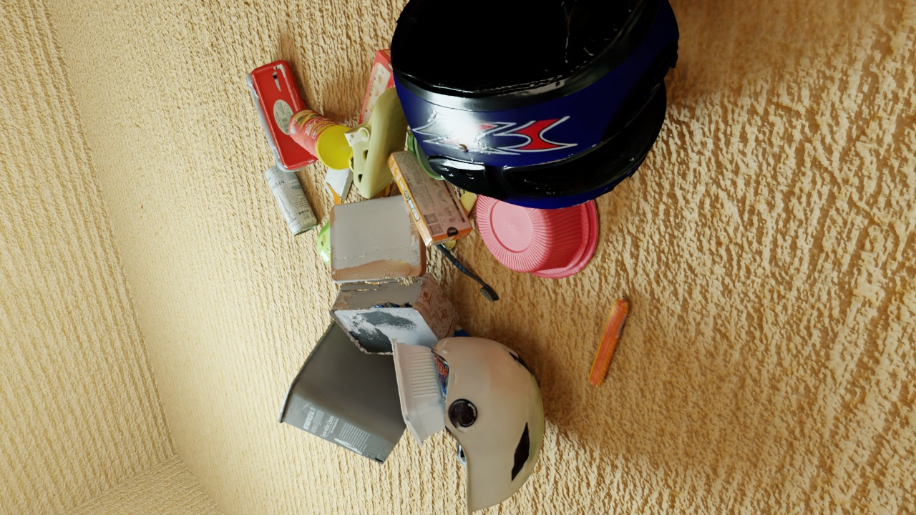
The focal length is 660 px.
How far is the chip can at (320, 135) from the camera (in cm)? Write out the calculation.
Opposite edges: (288, 123), (352, 154)
Physical span parallel to the image plane ≈ 12.0 cm
Span in pixels = sqrt((352 - 288)^2 + (154 - 123)^2) = 71 px
Depth = focal length * physical span / span in pixels = 660 * 12.0 / 71 = 111.5 cm
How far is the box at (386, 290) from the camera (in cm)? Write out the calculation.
Opposite edges: (387, 197), (387, 354)
Physical span parallel to the image plane ≈ 25.5 cm
Span in pixels = 354 - 197 = 157 px
Depth = focal length * physical span / span in pixels = 660 * 25.5 / 157 = 107.2 cm
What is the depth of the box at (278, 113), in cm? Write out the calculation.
Opposite edges: (265, 64), (304, 167)
Physical span parallel to the image plane ≈ 21.4 cm
Span in pixels = sqrt((304 - 265)^2 + (167 - 64)^2) = 110 px
Depth = focal length * physical span / span in pixels = 660 * 21.4 / 110 = 128.4 cm
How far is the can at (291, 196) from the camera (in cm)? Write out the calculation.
Opposite edges: (276, 165), (305, 232)
Physical span parallel to the image plane ≈ 15.1 cm
Span in pixels = sqrt((305 - 276)^2 + (232 - 165)^2) = 73 px
Depth = focal length * physical span / span in pixels = 660 * 15.1 / 73 = 136.5 cm
